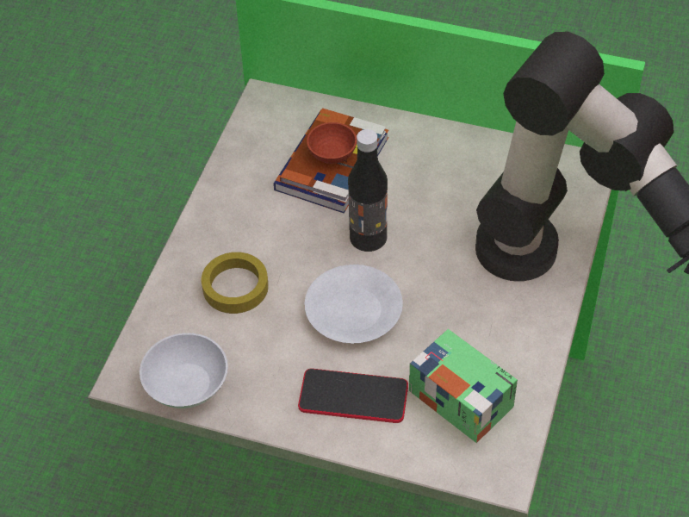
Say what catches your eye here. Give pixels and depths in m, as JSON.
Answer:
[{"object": "bottle", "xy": [368, 196], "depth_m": 2.068}]

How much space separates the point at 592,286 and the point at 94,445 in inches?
39.51

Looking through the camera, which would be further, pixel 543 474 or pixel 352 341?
pixel 543 474

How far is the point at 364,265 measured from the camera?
2.127 metres

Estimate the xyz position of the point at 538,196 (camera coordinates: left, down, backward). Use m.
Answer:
(-0.285, -0.090, -2.008)

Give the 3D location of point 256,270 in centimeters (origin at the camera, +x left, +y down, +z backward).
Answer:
(13.7, 1.9, -213.2)

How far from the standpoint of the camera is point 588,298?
2601mm

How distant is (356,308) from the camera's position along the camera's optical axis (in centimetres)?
209.6

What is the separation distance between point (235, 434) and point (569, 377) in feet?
3.199

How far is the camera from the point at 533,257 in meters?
2.112

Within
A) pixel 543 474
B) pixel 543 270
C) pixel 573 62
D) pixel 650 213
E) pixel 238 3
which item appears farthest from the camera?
pixel 543 474

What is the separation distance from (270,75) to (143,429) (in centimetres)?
75.7

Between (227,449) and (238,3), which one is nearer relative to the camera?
(238,3)

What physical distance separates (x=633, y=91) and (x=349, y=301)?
22.15 inches

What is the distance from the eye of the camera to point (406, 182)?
2261 mm

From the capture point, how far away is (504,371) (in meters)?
1.936

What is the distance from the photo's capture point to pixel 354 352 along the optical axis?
2.050 metres

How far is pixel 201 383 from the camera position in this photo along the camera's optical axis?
2017mm
